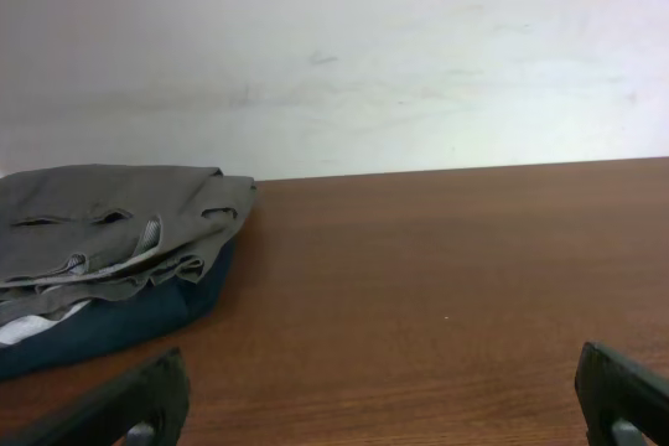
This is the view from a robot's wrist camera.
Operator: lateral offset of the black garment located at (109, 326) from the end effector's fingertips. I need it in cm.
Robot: 20.7 centimetres to the left.
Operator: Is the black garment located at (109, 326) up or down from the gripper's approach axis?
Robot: Go down.
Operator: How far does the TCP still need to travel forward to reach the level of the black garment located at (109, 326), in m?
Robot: About 0.164 metres along the axis.
